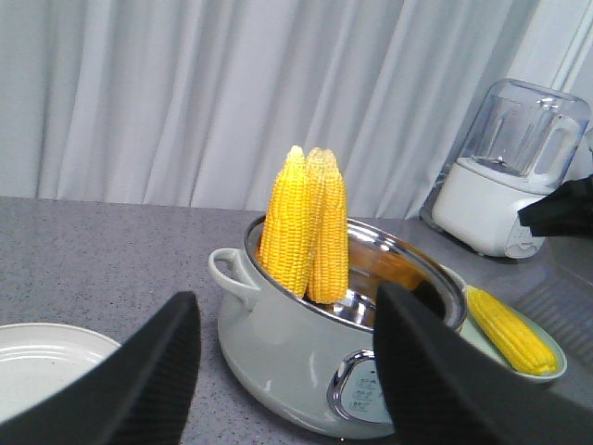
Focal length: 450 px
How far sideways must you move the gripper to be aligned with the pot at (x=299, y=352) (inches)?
0.7 in right

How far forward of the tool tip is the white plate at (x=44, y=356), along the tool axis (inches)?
9.5 in

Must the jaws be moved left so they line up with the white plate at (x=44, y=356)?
Yes

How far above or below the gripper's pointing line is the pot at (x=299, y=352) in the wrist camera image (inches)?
7.4 in down

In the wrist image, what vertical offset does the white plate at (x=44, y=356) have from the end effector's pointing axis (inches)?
8.1 in down

